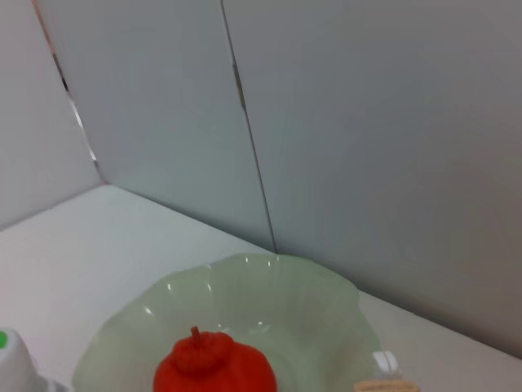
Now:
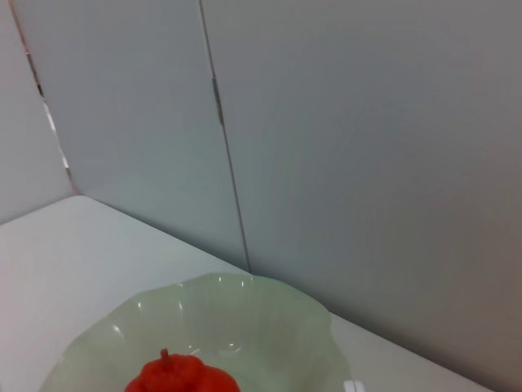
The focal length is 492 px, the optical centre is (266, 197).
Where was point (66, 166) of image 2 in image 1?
[94, 158]
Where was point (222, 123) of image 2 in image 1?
[242, 105]
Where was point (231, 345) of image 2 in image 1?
[260, 323]
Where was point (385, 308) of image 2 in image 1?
[412, 283]
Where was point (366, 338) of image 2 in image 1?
[394, 313]
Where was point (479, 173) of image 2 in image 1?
[504, 141]
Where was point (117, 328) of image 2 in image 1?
[148, 309]
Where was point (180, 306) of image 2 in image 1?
[208, 287]
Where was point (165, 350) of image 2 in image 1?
[195, 328]
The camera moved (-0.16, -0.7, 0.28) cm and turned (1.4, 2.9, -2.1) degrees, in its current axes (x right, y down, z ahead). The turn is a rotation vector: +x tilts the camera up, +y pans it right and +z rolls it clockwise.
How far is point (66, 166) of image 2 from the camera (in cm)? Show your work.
Same point in image 1: (94, 158)
Lens distortion: small
Without the rotation = (94, 158) rotated by (-1.4, -2.9, 2.1) degrees = (67, 163)
Shift in y = 163 - 166 = -3 px, too small to triangulate
Depth by eye ≈ 80.6 cm
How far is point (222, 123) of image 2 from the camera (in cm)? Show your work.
Same point in image 1: (242, 105)
Lens distortion: small
Without the rotation = (242, 105) rotated by (-1.4, -2.9, 2.1) degrees = (220, 116)
Shift in y = 116 - 123 = -7 px, too small to triangulate
Depth by eye ≈ 49.3 cm
